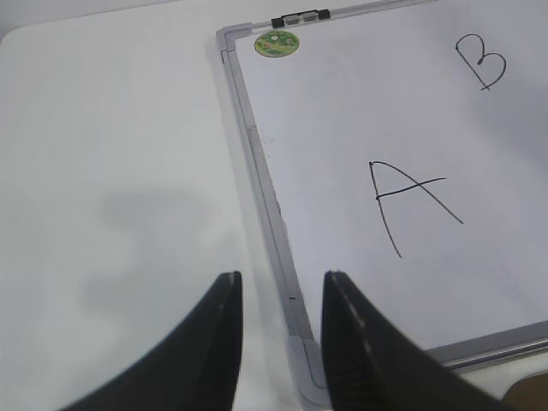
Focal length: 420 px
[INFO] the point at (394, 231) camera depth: 0.38m.
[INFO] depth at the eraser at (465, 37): Not in frame.
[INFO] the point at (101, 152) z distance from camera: 0.46m.
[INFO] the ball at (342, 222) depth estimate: Not found.
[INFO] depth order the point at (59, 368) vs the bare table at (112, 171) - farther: The bare table at (112, 171).
